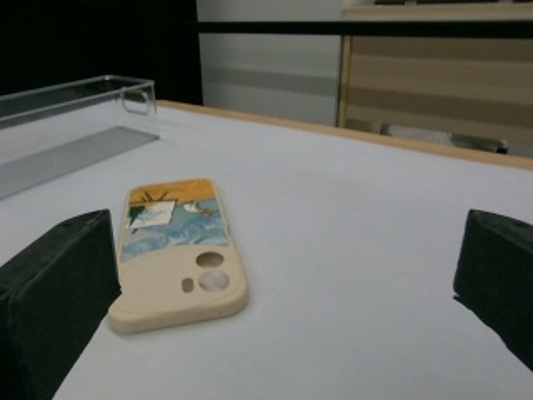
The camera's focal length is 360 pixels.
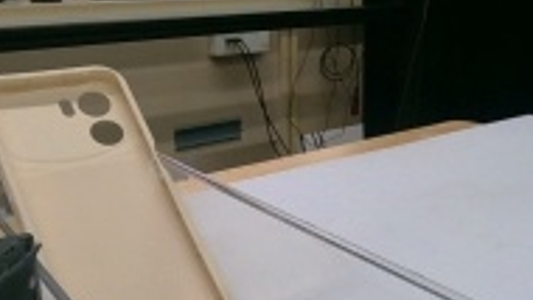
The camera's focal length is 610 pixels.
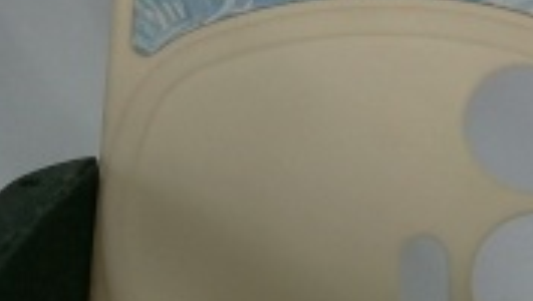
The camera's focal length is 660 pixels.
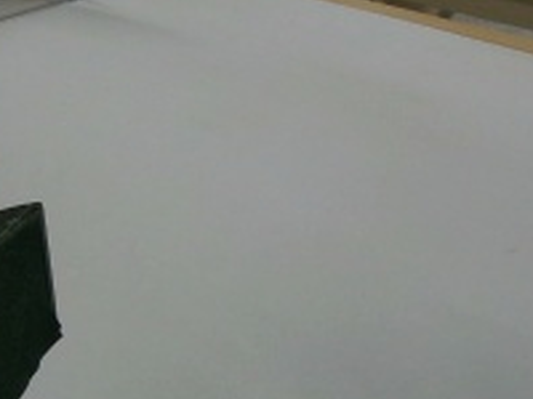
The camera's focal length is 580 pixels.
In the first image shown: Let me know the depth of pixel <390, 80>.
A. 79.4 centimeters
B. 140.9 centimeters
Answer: B. 140.9 centimeters
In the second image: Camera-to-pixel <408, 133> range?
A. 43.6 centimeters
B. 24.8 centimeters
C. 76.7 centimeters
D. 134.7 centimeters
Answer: C. 76.7 centimeters
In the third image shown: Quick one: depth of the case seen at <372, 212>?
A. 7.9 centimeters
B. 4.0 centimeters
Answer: A. 7.9 centimeters
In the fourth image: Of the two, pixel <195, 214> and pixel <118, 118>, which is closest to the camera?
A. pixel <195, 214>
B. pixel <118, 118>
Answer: A. pixel <195, 214>
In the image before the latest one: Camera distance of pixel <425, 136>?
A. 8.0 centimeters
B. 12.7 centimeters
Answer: A. 8.0 centimeters
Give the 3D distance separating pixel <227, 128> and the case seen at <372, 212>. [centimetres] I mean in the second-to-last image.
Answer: 2.1 centimeters
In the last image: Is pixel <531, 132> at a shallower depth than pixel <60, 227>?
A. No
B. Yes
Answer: A. No
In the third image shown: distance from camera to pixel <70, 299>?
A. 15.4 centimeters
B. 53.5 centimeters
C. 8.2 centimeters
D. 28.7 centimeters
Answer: C. 8.2 centimeters
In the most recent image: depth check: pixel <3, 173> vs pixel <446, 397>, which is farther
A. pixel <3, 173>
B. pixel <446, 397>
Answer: A. pixel <3, 173>
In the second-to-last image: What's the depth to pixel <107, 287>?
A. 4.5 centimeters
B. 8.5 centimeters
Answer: B. 8.5 centimeters
